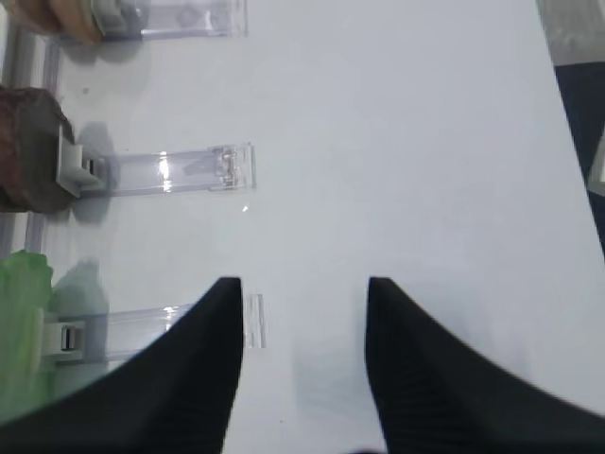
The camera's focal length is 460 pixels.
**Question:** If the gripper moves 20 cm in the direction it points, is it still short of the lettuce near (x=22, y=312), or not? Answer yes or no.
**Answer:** no

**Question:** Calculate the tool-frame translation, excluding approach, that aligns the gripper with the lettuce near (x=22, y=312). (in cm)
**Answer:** 16.9 left, then 9.0 down

